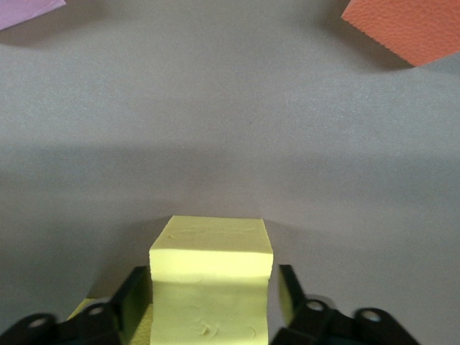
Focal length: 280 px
From the camera's view, would pushing the yellow block near (x=211, y=264) on its right side make it slide toward the pink block near (x=15, y=17)? Return JSON.
Answer:
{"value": "yes"}
Suppose the image were accidentally flipped horizontally. Would the red block near (x=419, y=30) then show up to the left or right of the yellow block near (x=211, y=264)? Return JSON.
Answer:
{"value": "left"}
To slide the red block near (x=419, y=30) toward the pink block near (x=15, y=17), which way do I push it, right or left, from the camera's view? Return JSON.
Answer:
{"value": "left"}
Scrolling through this picture from its lower end, which of the yellow block near (x=211, y=264) or the red block near (x=419, y=30) do you come across first? Return JSON.
Answer:
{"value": "the yellow block"}
Trimming the image from the bottom edge upward, which of the pink block near (x=15, y=17) or the yellow block near (x=211, y=264) stays visible longer? Return JSON.
Answer:
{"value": "the pink block"}
